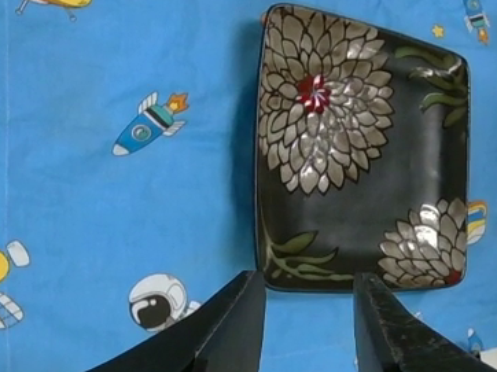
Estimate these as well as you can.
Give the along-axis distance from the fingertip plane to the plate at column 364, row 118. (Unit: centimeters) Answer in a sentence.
The fingertips would draw level with the plate at column 364, row 118 after a forward move of 23.5 cm.
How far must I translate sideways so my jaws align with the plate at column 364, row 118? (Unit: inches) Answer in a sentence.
Relative to the jaws, the side-to-side position of the plate at column 364, row 118 is 1.4 in to the right.
